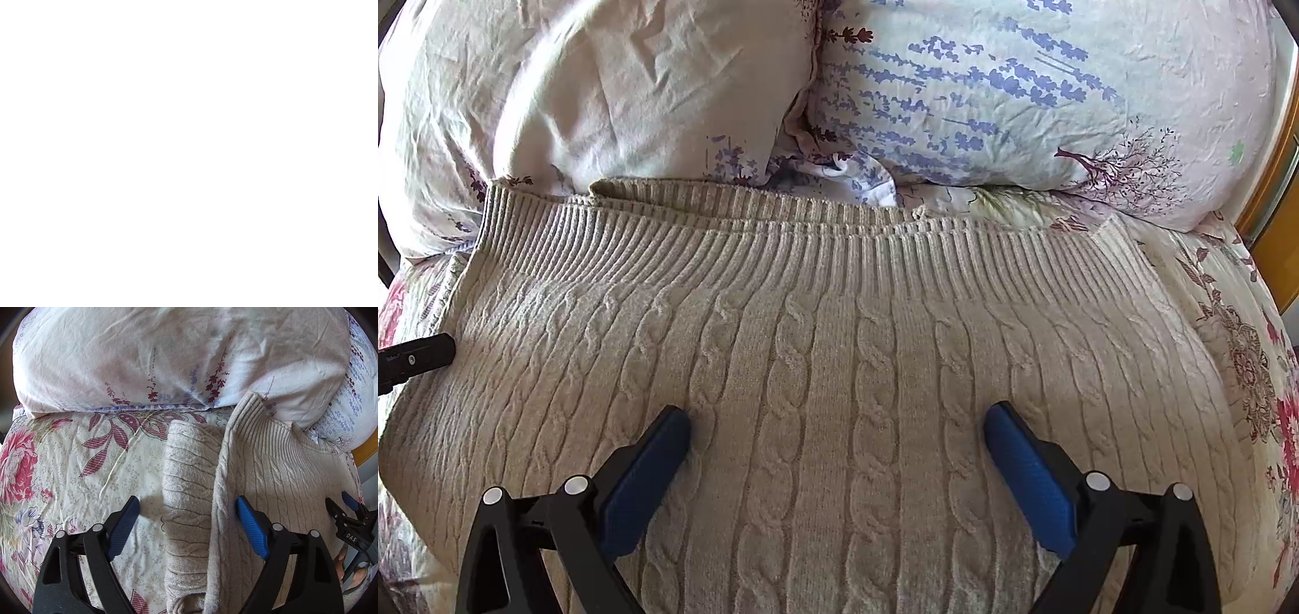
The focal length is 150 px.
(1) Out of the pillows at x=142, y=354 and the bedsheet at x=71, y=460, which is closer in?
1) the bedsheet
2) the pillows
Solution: 2) the pillows
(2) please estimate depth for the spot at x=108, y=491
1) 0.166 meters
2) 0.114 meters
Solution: 2) 0.114 meters
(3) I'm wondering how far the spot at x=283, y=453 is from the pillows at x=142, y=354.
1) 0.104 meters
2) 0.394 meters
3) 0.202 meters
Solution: 3) 0.202 meters
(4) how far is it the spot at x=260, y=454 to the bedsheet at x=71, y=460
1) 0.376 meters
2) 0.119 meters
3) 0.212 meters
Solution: 3) 0.212 meters
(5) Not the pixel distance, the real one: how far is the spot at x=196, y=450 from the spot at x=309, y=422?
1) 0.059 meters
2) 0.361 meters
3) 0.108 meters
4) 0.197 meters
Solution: 4) 0.197 meters
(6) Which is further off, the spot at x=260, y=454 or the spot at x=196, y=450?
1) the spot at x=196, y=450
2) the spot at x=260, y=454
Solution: 2) the spot at x=260, y=454
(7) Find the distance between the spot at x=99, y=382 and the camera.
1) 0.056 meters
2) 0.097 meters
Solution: 2) 0.097 meters
